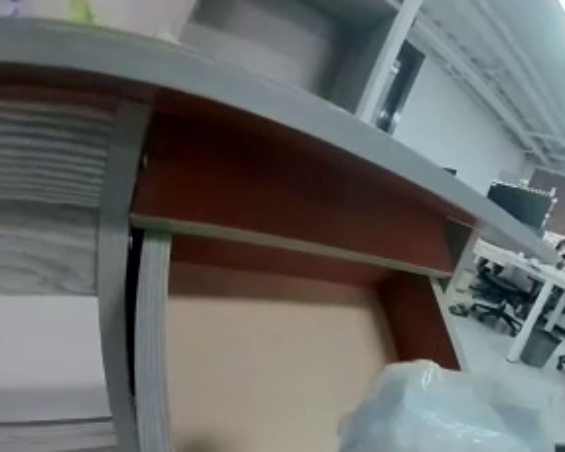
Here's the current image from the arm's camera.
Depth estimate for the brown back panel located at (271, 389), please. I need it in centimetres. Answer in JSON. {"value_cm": 16.4}
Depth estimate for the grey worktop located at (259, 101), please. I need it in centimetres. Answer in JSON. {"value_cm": 9.4}
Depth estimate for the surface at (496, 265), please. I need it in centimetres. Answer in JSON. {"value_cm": 268.8}
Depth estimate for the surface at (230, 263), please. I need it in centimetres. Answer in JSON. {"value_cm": 20.8}
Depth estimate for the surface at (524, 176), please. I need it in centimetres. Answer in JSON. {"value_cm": 434.1}
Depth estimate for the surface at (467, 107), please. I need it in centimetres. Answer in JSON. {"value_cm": 373.9}
